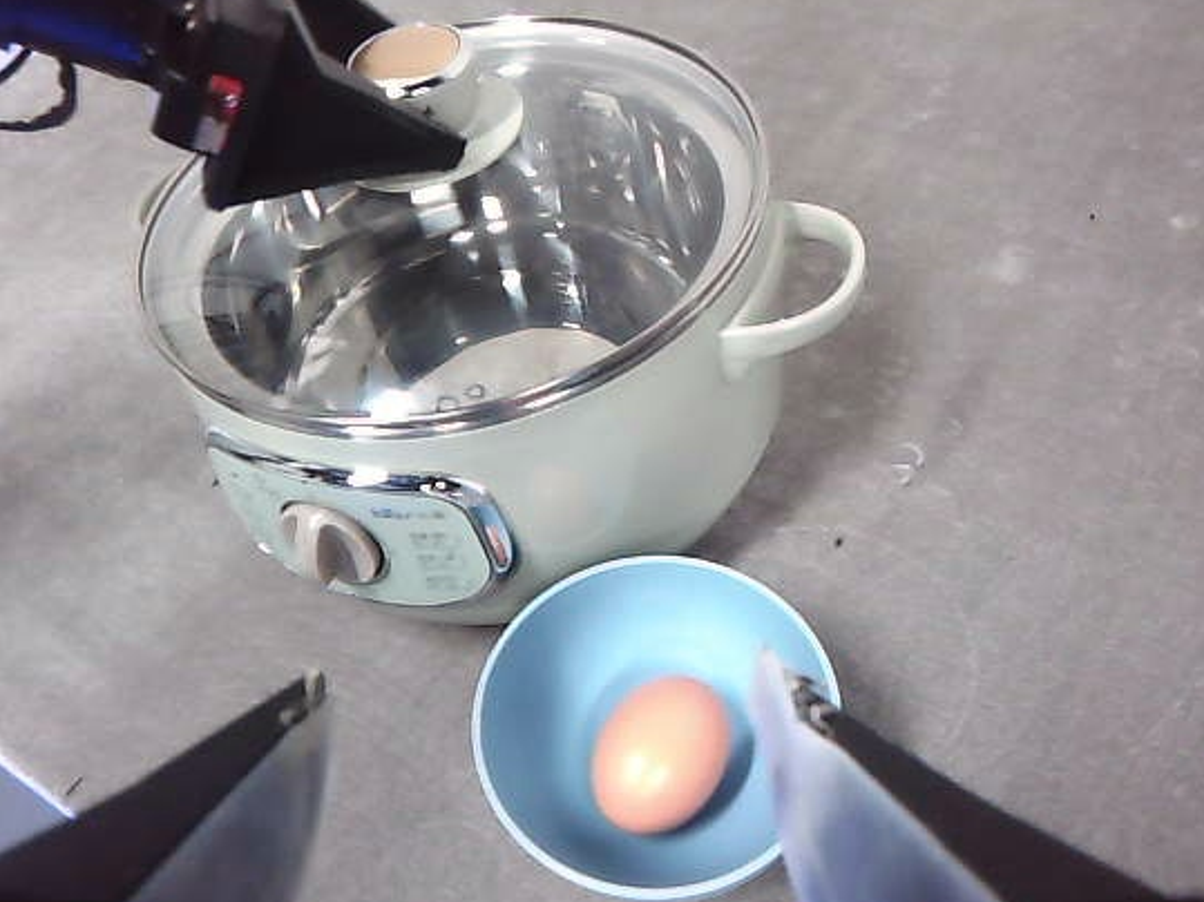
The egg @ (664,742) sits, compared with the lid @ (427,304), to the right in the photo.
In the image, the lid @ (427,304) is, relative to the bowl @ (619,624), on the left.
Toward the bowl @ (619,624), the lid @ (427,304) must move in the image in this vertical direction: down.
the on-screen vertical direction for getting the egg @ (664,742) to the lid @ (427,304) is up
